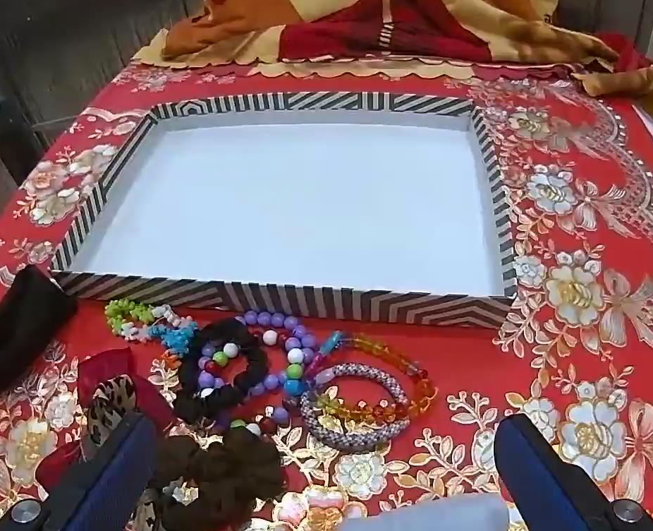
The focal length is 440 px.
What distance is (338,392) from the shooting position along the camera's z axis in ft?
0.82

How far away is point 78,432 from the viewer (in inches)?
9.45

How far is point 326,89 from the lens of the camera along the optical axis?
1.561 ft

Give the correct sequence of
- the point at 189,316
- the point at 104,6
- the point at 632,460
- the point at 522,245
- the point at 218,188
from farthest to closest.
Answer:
the point at 104,6, the point at 218,188, the point at 522,245, the point at 189,316, the point at 632,460

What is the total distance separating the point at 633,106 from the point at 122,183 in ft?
2.01

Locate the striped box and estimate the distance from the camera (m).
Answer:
(288,296), 0.261 m

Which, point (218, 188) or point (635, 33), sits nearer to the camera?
point (218, 188)

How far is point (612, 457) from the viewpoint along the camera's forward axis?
201mm

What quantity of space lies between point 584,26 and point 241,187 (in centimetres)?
76.3

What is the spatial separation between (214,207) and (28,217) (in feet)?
0.75

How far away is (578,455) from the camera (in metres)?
0.21

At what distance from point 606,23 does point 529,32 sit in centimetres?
36.2

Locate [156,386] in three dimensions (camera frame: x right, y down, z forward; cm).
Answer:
(-11.1, 7.7, 25.9)

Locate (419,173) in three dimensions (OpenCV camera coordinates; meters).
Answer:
(0.080, -0.080, 0.362)

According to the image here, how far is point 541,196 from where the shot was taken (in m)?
0.34

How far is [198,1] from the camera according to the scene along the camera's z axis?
750mm

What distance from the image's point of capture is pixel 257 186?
1.209 feet

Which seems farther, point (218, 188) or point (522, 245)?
point (218, 188)

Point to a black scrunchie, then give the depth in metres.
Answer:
[221,384], 0.250 metres

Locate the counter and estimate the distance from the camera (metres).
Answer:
(633, 306), 0.264 metres
